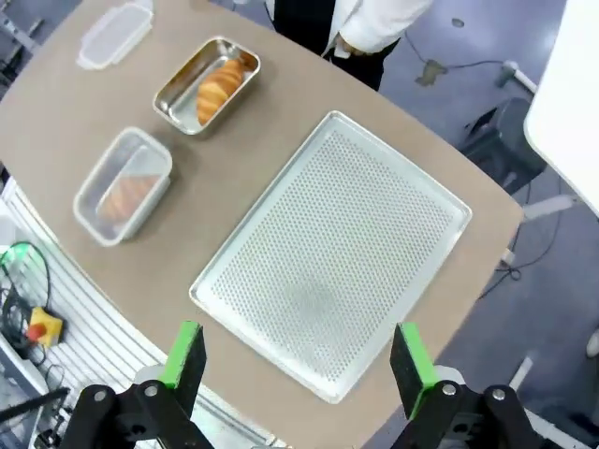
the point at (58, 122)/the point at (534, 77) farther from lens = point at (534, 77)
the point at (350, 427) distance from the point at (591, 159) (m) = 0.776
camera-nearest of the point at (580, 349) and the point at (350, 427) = point at (350, 427)
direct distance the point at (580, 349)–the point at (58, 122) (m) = 2.399
